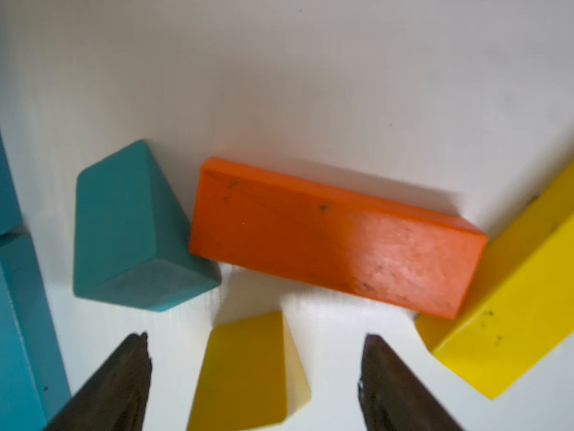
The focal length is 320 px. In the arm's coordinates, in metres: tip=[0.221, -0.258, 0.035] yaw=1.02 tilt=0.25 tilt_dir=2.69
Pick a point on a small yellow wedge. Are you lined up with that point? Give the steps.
Small yellow wedge: at (244, 380)
Going straight down, the gripper lands at: (256, 297)
Offset right in the picture ~ -0.004 m
Offset up in the picture ~ -0.007 m
Picture right, in the arm's axes = (cos(yaw), sin(yaw)) = (cos(1.02), sin(1.02)) = (0.523, 0.852)
Picture up, in the arm's axes = (-sin(yaw), cos(yaw)) = (-0.852, 0.523)
Move = offset right * picture right + offset up * picture up = -0.004 * (0.523, 0.852) + (-0.007) * (-0.852, 0.523) = (0.004, -0.007) m
New position = tip + move = (0.221, -0.258) + (0.004, -0.007) = (0.225, -0.265) m
Length of the move = sqrt(0.004**2 + (-0.007)**2) = 0.008 m
Lined up (within 0.02 m)? 0.008 < 0.02, so yes
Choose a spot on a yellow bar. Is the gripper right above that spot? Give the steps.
Yellow bar: at (569, 252)
Going straight down, the gripper lands at: (256, 297)
Offset right in the picture ~ 0.091 m
Offset up in the picture ~ 0.028 m
Picture right, in the arm's axes = (cos(yaw), sin(yaw)) = (cos(1.02), sin(1.02)) = (0.523, 0.852)
Picture up, in the arm's axes = (-sin(yaw), cos(yaw)) = (-0.852, 0.523)
Move = offset right * picture right + offset up * picture up = 0.091 * (0.523, 0.852) + 0.028 * (-0.852, 0.523) = (0.024, 0.092) m
New position = tip + move = (0.221, -0.258) + (0.024, 0.092) = (0.245, -0.166) m
Length of the move = sqrt(0.024**2 + 0.092**2) = 0.095 m
Lined up (within 0.02 m)? 0.095 >= 0.02, so no
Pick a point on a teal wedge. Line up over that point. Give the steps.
Teal wedge: at (130, 228)
Going straight down, the gripper lands at: (256, 297)
Offset right in the picture ~ -0.038 m
Offset up in the picture ~ 0.034 m
Picture right, in the arm's axes = (cos(yaw), sin(yaw)) = (cos(1.02), sin(1.02)) = (0.523, 0.852)
Picture up, in the arm's axes = (-sin(yaw), cos(yaw)) = (-0.852, 0.523)
Move = offset right * picture right + offset up * picture up = -0.038 * (0.523, 0.852) + 0.034 * (-0.852, 0.523) = (-0.049, -0.015) m
New position = tip + move = (0.221, -0.258) + (-0.049, -0.015) = (0.172, -0.273) m
Length of the move = sqrt((-0.049)**2 + (-0.015)**2) = 0.051 m
Lined up before the move (within 0.02 m)? 0.051 >= 0.02, so no
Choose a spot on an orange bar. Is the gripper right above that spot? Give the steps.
Orange bar: at (333, 236)
Going straight down, the gripper lands at: (256, 297)
Offset right in the picture ~ 0.023 m
Offset up in the picture ~ 0.031 m
Picture right, in the arm's axes = (cos(yaw), sin(yaw)) = (cos(1.02), sin(1.02)) = (0.523, 0.852)
Picture up, in the arm's axes = (-sin(yaw), cos(yaw)) = (-0.852, 0.523)
Move = offset right * picture right + offset up * picture up = 0.023 * (0.523, 0.852) + 0.031 * (-0.852, 0.523) = (-0.014, 0.036) m
New position = tip + move = (0.221, -0.258) + (-0.014, 0.036) = (0.207, -0.222) m
Length of the move = sqrt((-0.014)**2 + 0.036**2) = 0.039 m
Lined up (within 0.02 m)? 0.039 >= 0.02, so no
